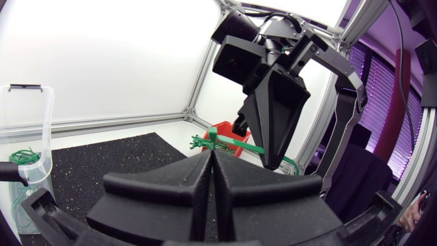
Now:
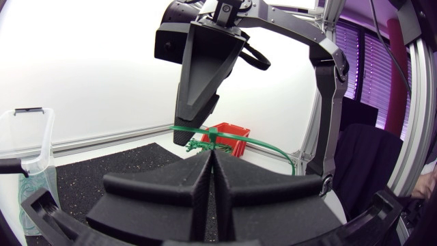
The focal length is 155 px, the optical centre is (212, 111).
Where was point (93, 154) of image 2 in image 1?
[90, 139]
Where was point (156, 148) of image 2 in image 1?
[155, 139]
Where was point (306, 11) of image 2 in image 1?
[326, 28]
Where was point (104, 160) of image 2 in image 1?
[101, 148]
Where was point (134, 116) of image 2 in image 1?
[136, 102]
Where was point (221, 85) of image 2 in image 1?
[228, 83]
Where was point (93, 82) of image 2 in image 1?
[100, 61]
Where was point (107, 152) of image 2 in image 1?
[105, 138]
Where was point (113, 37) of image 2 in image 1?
[128, 16]
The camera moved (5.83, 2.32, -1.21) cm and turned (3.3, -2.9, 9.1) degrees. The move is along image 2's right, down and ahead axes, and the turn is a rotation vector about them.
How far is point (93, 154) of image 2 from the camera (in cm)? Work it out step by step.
Match in image 1: (90, 139)
Lens distortion: too large to triangulate
Estimated depth ≈ 42.7 cm
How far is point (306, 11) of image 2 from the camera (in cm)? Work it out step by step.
Match in image 1: (326, 28)
Lens distortion: too large to triangulate
Estimated depth ≈ 56.6 cm
